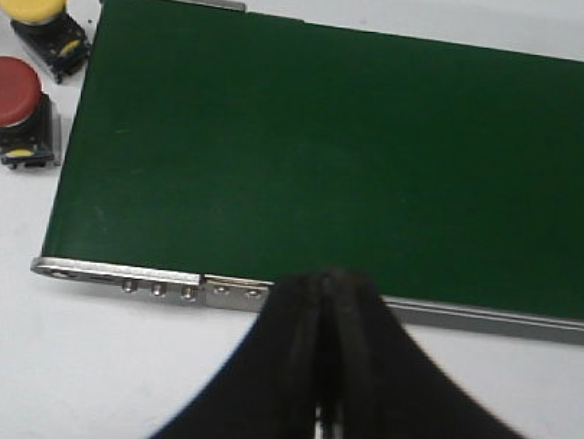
What's the distance between the surface at column 45, row 156 and the surface at column 349, row 230? (in mm) No need to be exact.
Answer: 176
What depth does the camera see the surface at column 349, row 230 at? (in mm) No need to be exact.
Answer: 358
is the surface at column 574, row 425 closer than 800 millimetres to the camera
Yes or no?
Answer: yes
What depth would a depth sensor at the camera report for the surface at column 479, row 396? (in mm) No need to be exact.
Answer: 409
I'm checking: the surface at column 384, row 42 further than 270 millimetres from the camera? Yes or no?
Answer: yes
